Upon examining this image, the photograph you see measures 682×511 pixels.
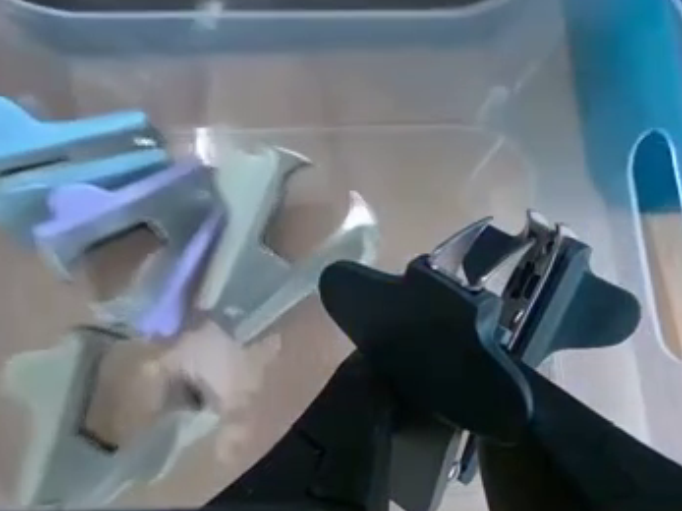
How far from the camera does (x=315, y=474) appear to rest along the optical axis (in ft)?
0.209

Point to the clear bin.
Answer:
(663, 26)

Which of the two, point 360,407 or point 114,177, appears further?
point 114,177

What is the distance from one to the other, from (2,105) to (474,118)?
0.484ft

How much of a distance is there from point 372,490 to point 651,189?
17.7 centimetres

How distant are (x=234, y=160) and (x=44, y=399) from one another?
0.082 m

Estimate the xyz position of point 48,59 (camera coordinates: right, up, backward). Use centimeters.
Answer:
(-9.8, 6.6, -21.8)

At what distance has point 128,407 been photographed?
184 mm

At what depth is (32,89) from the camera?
21.6cm

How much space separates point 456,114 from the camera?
8.80 inches

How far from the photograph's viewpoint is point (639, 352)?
0.208 meters

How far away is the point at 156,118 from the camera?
0.709ft

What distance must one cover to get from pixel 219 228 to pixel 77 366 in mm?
53

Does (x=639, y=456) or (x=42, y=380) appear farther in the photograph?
(x=42, y=380)

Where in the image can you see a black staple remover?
(496, 309)

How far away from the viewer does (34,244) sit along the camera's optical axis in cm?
20.3

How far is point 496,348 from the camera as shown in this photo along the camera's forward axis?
0.281 ft

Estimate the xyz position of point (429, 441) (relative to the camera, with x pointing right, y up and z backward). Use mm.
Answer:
(13, -27, -92)

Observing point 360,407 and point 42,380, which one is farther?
point 42,380
